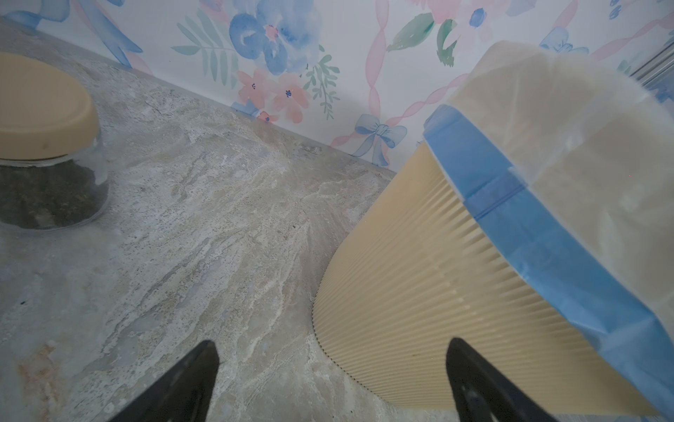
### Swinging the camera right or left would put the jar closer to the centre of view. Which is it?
left

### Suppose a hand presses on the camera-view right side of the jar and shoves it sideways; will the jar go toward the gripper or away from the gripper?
away from the gripper

